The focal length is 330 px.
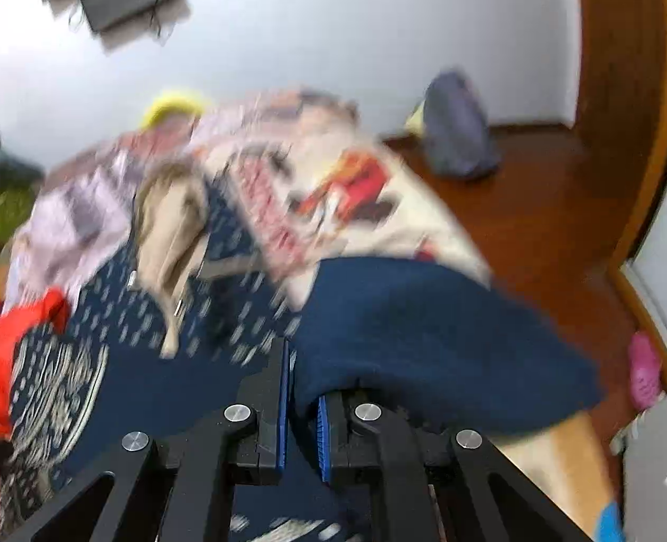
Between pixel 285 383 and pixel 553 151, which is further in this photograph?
pixel 553 151

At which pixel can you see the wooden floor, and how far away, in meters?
(532, 216), 1.067 meters

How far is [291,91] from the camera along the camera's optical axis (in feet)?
2.228

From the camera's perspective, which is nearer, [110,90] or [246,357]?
[246,357]

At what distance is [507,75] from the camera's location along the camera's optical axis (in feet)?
4.141

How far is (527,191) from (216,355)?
1.345 m

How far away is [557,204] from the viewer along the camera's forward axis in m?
1.086

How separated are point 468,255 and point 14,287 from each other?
871 millimetres

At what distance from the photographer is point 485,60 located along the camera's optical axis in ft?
3.941

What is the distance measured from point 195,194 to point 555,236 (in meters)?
1.154

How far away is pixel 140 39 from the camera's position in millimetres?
914

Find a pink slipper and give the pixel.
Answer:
(646, 369)

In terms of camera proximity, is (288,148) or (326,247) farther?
(288,148)

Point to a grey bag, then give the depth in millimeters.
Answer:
(458, 126), 1172 millimeters

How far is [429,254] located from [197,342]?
0.910 feet

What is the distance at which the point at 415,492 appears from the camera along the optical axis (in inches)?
2.01

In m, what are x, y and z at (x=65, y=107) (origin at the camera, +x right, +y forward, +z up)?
(-1.231, 1.001, 0.784)

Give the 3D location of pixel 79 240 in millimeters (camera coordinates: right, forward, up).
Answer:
(-480, 482, 59)

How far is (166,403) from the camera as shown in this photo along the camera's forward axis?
0.789ft

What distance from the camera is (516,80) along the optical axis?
128.3cm
